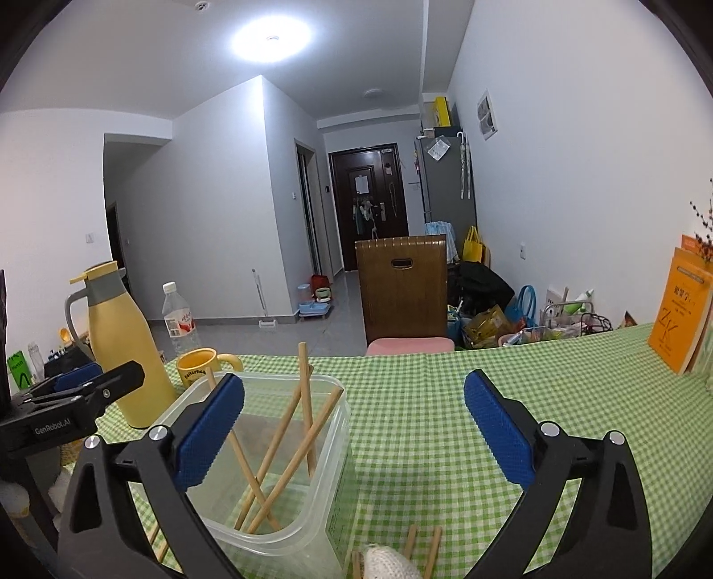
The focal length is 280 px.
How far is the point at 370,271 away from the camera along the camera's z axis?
3.881 feet

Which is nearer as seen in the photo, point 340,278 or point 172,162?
point 172,162

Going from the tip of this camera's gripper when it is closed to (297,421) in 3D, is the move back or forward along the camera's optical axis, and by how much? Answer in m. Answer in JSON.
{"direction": "forward", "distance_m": 0.102}

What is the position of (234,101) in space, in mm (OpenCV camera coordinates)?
(-1284, -2077, 2198)

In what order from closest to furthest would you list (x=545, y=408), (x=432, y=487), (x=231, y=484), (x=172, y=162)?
1. (x=231, y=484)
2. (x=432, y=487)
3. (x=545, y=408)
4. (x=172, y=162)

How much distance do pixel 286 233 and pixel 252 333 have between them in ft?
3.61

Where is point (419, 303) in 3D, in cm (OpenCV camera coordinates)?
(27.7, 3.3, 114.8)

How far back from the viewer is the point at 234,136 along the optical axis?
2323mm

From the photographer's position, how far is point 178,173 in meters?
2.56

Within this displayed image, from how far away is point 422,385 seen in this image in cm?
45.4

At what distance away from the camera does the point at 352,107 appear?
3.49 metres

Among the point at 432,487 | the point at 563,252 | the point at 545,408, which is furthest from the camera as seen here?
the point at 563,252

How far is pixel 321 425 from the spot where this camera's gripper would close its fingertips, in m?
0.09

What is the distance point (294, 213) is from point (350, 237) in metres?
1.80

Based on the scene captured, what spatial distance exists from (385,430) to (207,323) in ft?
10.85

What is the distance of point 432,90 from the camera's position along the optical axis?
2.65 meters

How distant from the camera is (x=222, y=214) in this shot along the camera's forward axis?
2605mm

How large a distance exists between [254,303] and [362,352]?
142.9 centimetres

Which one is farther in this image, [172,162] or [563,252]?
[172,162]

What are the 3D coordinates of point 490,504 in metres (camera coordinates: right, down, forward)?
(0.150, 0.231, 0.208)

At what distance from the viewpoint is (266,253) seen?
104.50 inches

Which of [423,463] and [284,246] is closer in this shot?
[423,463]

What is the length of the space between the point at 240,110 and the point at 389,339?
2.72 meters

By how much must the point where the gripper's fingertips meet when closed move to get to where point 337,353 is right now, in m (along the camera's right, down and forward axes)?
(-0.132, 0.421, 1.986)

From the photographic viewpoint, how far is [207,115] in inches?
89.93

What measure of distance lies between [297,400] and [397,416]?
23.3 centimetres

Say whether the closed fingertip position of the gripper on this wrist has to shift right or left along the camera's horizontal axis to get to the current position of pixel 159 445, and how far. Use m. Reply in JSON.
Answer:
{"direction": "left", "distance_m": 0.058}
